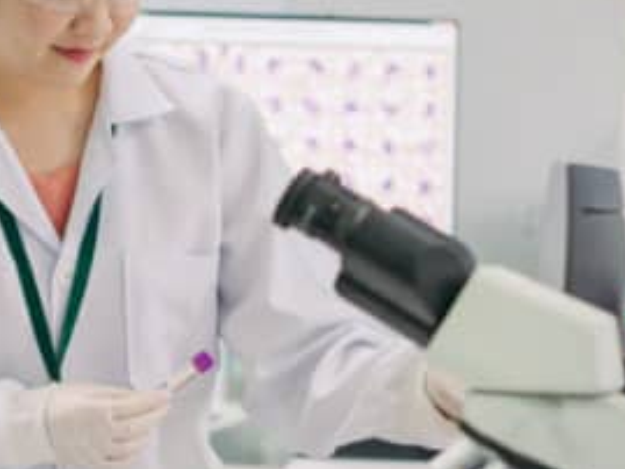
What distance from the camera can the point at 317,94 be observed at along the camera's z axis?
2771 mm

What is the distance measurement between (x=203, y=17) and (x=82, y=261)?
3.37ft

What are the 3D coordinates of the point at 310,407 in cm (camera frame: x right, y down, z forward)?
(0, 16, 182)

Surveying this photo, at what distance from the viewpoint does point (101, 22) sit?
5.52ft

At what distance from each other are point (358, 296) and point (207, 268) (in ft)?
2.37

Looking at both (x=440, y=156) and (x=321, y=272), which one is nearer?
(x=321, y=272)

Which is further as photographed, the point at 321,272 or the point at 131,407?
the point at 321,272

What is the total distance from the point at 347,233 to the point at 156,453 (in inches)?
30.4

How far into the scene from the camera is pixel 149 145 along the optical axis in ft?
6.05

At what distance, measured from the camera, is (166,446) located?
1.85 meters

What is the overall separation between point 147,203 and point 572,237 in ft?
1.95

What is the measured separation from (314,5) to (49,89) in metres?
1.26

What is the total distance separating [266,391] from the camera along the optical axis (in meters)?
1.89

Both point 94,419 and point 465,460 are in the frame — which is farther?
point 94,419

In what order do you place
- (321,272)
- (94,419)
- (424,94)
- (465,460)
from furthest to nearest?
1. (424,94)
2. (321,272)
3. (94,419)
4. (465,460)

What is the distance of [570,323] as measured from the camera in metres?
1.06

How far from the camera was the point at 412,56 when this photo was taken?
2.80m

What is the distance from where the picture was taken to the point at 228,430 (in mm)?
3187

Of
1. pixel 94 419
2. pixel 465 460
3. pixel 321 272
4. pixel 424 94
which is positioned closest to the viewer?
pixel 465 460

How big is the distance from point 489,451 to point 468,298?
3.5 inches

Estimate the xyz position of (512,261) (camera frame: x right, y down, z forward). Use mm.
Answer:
(299, 41, 2959)

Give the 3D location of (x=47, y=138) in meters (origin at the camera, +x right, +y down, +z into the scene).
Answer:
(-0.25, -0.09, 1.83)

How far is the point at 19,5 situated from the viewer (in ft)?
5.56
